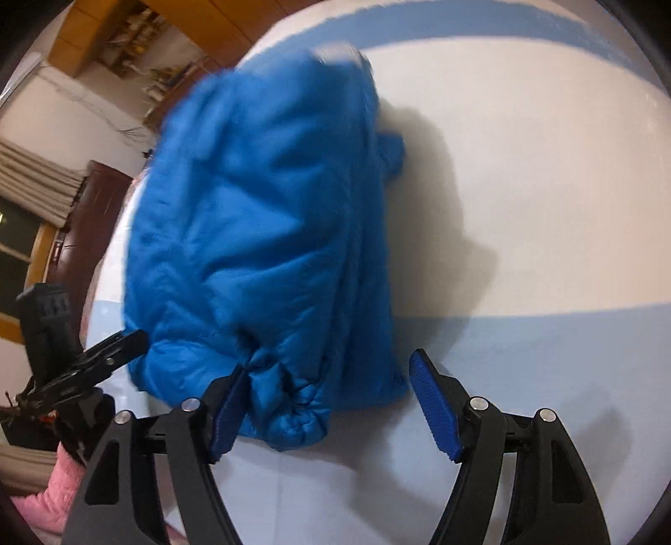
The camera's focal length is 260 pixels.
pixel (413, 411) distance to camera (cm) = 12.2
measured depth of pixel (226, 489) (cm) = 15.6
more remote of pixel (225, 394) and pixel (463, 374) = pixel (463, 374)
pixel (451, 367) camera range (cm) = 11.8
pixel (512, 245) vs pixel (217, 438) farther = pixel (512, 245)
